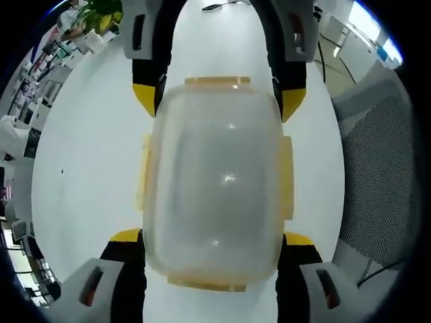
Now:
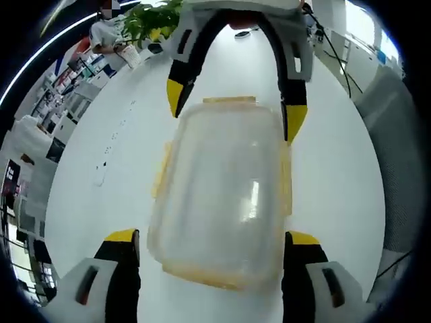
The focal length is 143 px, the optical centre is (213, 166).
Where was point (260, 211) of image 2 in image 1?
[162, 235]
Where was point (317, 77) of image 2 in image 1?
hidden
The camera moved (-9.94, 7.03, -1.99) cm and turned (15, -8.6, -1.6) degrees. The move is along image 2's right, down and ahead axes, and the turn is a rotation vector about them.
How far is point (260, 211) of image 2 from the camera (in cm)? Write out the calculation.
Match in image 1: (162, 235)
Lens distortion: too large to triangulate
Depth ~ 15.6 cm
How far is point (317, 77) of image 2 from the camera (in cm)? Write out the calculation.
Match in image 1: hidden, so can't triangulate
Depth ~ 25.2 cm
